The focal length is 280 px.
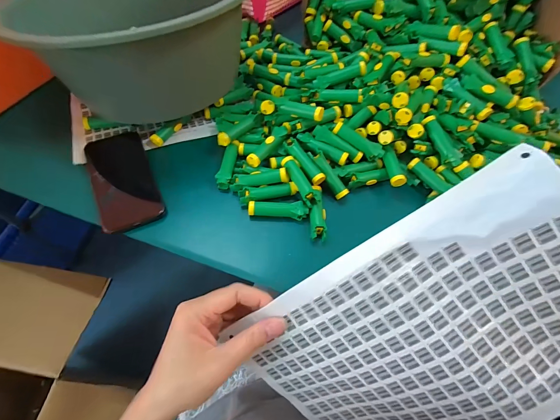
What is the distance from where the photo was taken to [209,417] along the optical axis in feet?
1.228

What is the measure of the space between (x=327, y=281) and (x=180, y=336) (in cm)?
12.6

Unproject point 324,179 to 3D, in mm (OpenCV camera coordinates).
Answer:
(65, -44, 411)

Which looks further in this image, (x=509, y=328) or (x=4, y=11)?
(x=4, y=11)

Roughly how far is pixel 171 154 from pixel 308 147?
21.4cm

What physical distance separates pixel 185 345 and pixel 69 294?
23.13 inches

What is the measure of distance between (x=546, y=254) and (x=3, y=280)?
31.57 inches

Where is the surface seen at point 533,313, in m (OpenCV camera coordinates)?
(0.191, 0.078, 0.215)

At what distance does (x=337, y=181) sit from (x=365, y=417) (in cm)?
27.9

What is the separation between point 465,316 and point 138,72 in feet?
1.446

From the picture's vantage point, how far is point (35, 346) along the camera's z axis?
1.927 feet

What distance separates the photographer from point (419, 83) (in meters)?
0.453

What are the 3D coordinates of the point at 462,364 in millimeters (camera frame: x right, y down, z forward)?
(143, 121, 223)

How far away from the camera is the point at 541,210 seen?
187 mm

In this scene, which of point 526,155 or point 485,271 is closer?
point 526,155

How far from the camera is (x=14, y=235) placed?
0.817m

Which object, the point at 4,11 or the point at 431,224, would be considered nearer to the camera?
the point at 431,224

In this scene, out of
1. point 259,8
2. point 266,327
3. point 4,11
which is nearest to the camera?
point 266,327

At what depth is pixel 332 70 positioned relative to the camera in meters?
0.453

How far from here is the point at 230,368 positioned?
22.6cm

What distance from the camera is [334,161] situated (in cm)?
42.3

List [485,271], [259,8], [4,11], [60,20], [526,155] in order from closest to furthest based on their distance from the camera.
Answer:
[526,155] → [485,271] → [4,11] → [60,20] → [259,8]

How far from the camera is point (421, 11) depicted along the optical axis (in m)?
0.462
